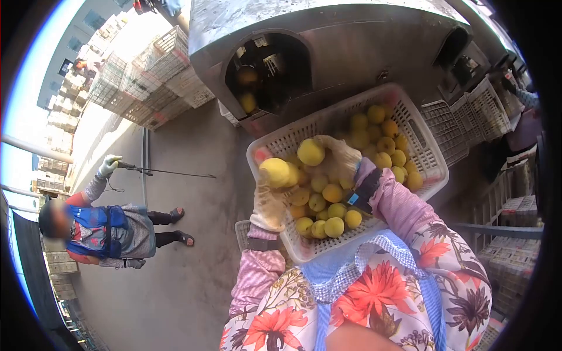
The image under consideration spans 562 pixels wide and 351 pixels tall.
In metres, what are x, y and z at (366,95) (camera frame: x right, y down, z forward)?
(0.274, -0.241, 0.446)

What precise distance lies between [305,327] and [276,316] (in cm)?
6.0

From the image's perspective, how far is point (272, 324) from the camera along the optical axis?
0.181m

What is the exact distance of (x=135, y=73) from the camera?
4.102 feet

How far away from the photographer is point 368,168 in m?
0.338

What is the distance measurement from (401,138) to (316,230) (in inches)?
16.14

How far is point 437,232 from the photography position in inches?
7.39

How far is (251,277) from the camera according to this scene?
0.301m

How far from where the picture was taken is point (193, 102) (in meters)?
1.674

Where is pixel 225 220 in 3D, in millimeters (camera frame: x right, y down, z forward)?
(-439, 382, 1525)

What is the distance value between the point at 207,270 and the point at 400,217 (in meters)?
1.733

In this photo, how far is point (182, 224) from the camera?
165.9 centimetres

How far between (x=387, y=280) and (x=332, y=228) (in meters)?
0.327

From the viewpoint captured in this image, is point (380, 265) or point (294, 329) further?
point (380, 265)

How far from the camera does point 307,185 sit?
596mm

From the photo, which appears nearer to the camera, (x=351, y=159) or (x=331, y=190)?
(x=351, y=159)

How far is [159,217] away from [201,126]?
104.5cm

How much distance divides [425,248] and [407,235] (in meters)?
0.083

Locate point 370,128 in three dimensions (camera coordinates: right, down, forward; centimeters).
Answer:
(30.1, -15.2, 49.6)

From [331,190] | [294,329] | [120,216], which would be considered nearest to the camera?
[294,329]

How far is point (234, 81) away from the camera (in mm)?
386

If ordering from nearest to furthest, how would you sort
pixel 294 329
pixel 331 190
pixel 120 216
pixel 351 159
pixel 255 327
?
pixel 294 329
pixel 255 327
pixel 351 159
pixel 331 190
pixel 120 216
